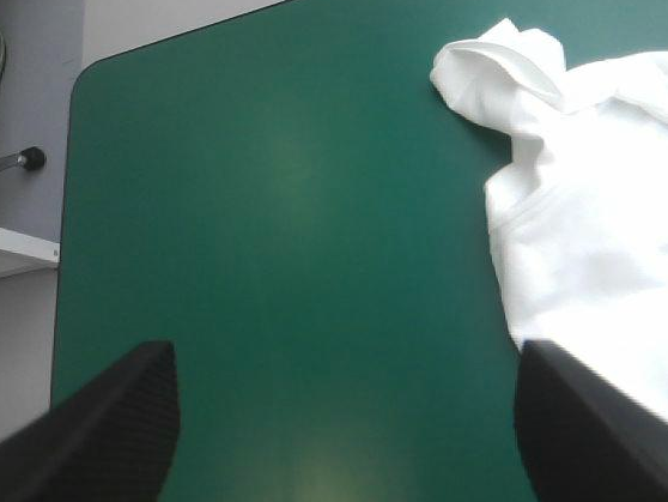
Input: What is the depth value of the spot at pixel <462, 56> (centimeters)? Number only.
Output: 38.7
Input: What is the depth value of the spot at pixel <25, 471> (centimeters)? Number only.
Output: 7.5
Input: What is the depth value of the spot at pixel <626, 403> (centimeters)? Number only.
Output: 9.2
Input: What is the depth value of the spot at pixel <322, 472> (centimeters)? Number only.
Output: 38.4
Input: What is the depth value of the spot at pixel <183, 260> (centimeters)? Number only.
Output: 46.2
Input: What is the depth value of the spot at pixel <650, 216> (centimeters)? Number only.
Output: 34.3
